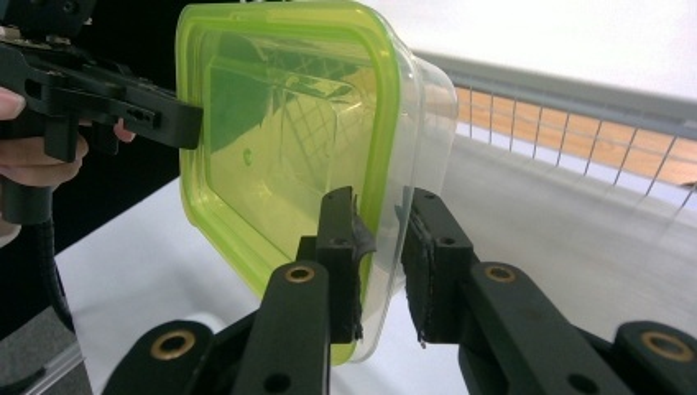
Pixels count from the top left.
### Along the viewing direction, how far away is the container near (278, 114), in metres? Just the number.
0.171

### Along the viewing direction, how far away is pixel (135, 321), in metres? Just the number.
0.371

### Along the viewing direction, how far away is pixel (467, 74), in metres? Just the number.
0.185

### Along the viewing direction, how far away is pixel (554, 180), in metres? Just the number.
0.350

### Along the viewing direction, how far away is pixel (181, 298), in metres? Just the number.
0.379

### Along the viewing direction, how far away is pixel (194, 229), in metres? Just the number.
0.453

